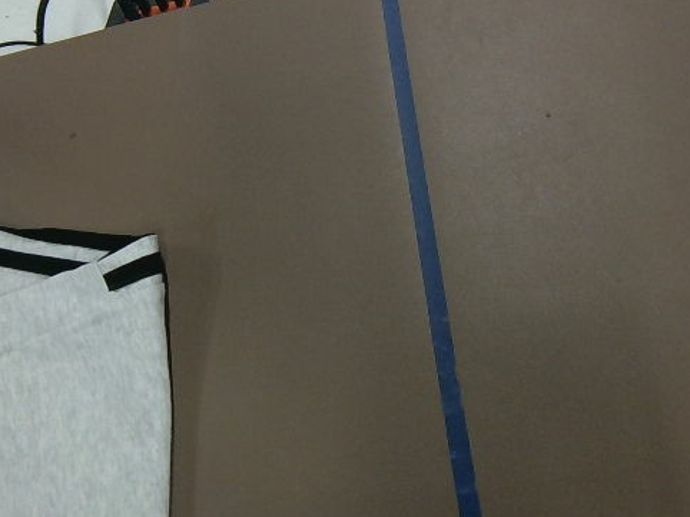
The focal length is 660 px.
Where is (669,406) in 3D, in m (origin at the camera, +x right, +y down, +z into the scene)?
(0.151, 0.069, 0.309)

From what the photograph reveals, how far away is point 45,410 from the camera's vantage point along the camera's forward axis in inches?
14.43

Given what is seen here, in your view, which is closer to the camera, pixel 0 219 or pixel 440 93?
pixel 440 93

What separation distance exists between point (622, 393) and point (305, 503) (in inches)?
6.35

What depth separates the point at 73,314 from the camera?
14.72 inches

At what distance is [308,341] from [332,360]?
0.056 feet

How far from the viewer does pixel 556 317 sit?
0.333 metres

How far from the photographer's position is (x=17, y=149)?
0.435m

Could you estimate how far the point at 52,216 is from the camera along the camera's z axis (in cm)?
41.3

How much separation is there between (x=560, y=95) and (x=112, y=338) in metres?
0.282

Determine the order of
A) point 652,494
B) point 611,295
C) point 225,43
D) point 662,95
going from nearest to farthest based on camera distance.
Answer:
point 652,494 < point 611,295 < point 662,95 < point 225,43

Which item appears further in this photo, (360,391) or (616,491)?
(360,391)

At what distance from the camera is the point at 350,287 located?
358 mm

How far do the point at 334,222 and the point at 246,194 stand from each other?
5.8 centimetres

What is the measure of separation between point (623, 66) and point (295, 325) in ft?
0.757

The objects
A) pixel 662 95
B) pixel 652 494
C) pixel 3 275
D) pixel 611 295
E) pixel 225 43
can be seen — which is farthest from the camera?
pixel 225 43

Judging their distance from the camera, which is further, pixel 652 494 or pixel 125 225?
pixel 125 225

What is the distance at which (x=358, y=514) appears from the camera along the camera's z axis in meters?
0.319

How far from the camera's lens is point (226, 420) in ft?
1.140

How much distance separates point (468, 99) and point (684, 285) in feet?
0.498

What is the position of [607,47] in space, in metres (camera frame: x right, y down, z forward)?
(0.147, -0.118, 0.376)

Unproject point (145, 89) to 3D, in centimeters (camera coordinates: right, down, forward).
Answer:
(-13.0, -11.0, 43.1)

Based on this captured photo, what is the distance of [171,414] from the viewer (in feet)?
1.148
